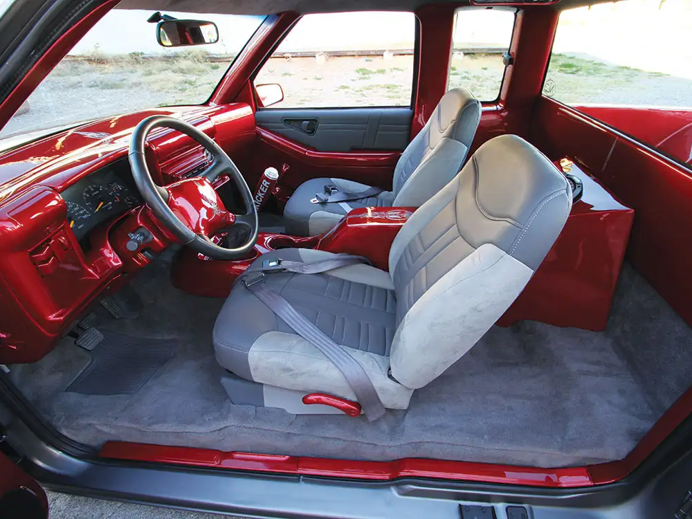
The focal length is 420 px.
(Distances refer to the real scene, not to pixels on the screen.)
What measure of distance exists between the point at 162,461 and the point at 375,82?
239 centimetres

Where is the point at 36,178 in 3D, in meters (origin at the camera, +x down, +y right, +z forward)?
(-0.24, -0.90, 1.26)

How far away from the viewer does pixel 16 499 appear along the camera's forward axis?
1028 mm

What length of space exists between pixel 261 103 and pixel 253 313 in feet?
6.30

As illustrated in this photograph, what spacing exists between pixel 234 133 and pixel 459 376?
186 centimetres

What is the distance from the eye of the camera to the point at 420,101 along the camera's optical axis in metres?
2.58

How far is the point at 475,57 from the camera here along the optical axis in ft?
8.13

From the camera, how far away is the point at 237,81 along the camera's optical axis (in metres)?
2.60

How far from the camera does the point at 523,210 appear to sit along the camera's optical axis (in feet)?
2.93

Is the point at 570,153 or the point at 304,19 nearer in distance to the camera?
the point at 570,153

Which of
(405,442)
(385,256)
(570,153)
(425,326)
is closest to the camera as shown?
(425,326)

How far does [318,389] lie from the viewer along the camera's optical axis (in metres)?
1.17

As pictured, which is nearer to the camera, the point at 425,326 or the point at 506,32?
the point at 425,326

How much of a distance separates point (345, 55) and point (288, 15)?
401 mm

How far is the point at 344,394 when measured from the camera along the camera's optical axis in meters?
1.16

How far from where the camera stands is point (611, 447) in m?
1.15

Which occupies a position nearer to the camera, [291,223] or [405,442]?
[405,442]

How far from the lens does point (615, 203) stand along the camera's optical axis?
4.39 feet

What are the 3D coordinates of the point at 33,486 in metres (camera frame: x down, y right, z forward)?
(0.57, -0.79, 1.10)

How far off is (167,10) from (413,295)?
1851 millimetres

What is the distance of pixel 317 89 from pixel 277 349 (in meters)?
2.11

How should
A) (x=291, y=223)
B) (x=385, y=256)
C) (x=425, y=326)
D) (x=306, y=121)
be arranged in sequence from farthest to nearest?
(x=306, y=121)
(x=291, y=223)
(x=385, y=256)
(x=425, y=326)

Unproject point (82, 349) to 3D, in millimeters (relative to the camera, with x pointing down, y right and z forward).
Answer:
(333, -980, 1608)
